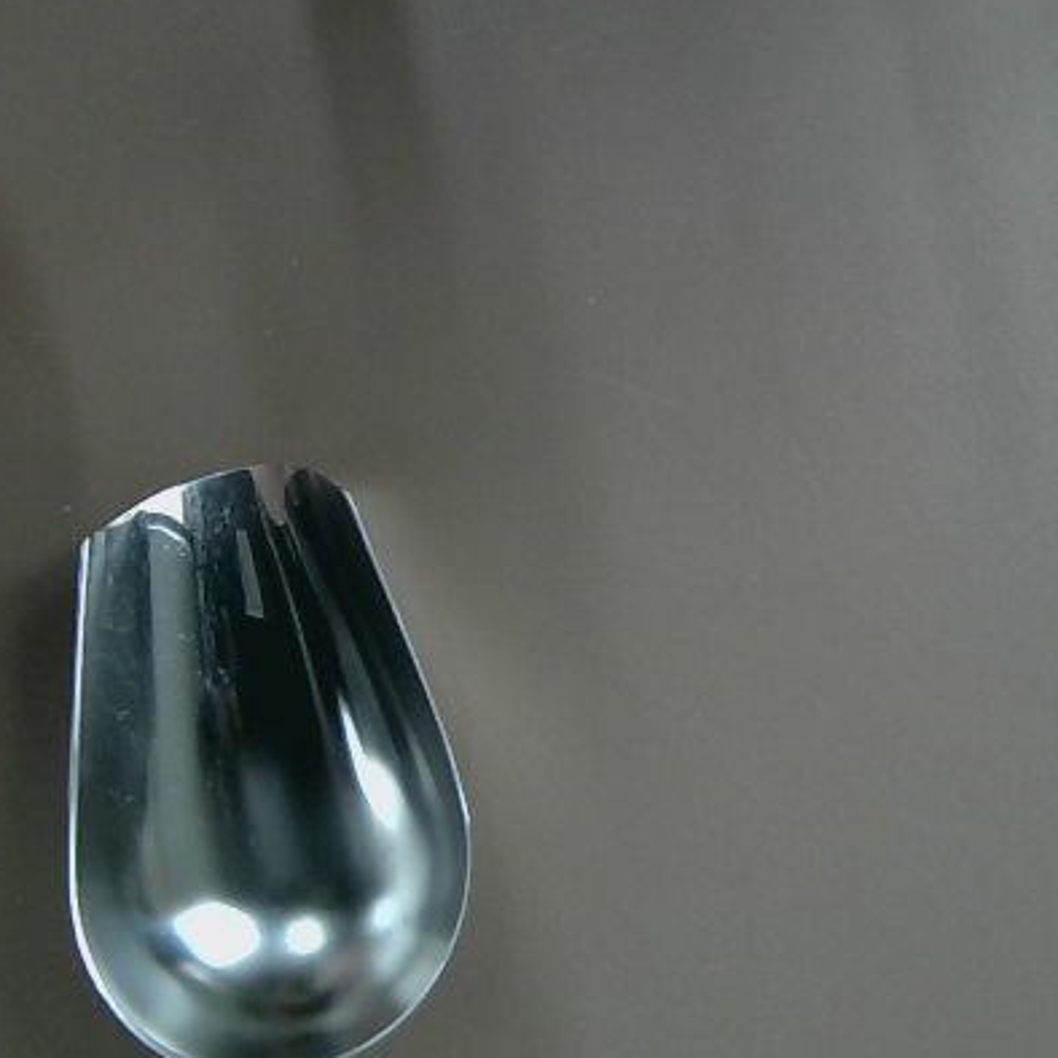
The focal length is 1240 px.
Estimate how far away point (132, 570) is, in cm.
31.8
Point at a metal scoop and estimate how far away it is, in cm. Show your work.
Location: (269, 820)
Edge pixels: (71, 816), (465, 816)
Apparent size = 465 - 71 = 394 px
True size ≈ 9.7 cm
Depth = focal length × true size / apparent size = 1240 × 9.7 / 394 = 30.5 cm
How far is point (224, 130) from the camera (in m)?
0.331
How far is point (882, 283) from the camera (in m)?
0.332
